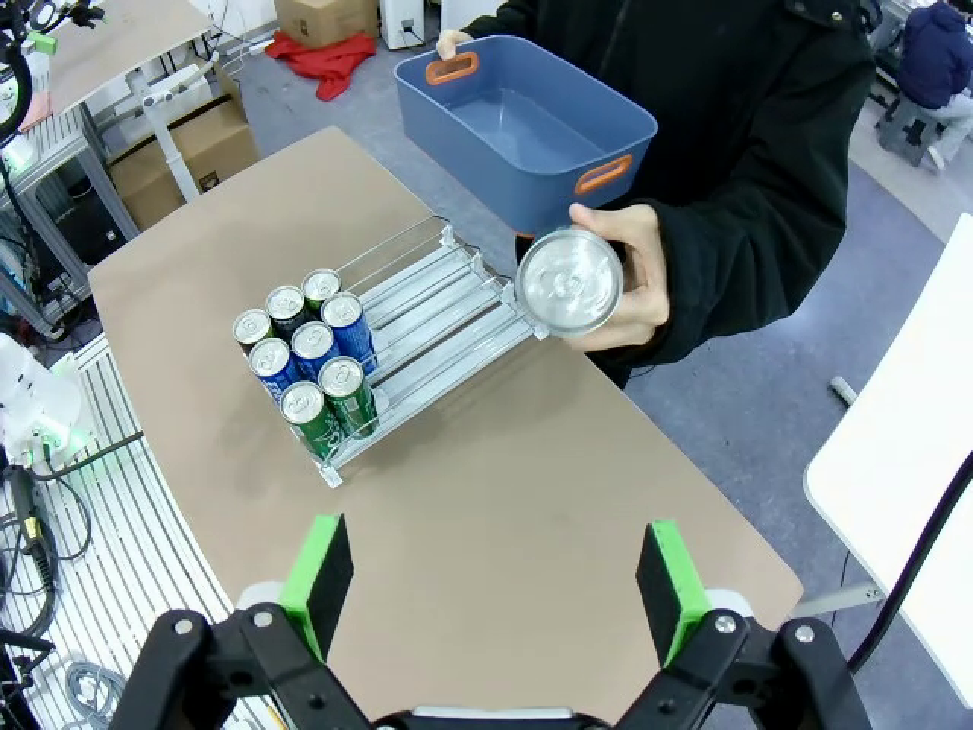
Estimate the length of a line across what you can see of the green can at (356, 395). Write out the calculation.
Actual span ≈ 4.8 cm
Opposite edges: (332, 406), (370, 390)
Apparent span = √((370 - 332)² + (406 - 390)²) = 41 px
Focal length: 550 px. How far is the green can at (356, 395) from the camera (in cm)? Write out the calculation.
Distance from the camera = focal length × actual span / apparent span = 550 × 4.8 / 41 = 64.4 cm
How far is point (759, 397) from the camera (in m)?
1.75
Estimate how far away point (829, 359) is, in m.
1.82
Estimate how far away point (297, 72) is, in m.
2.56
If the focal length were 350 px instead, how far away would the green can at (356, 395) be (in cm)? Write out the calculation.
Distance from the camera = focal length × actual span / apparent span = 350 × 4.8 / 41 = 41.0 cm
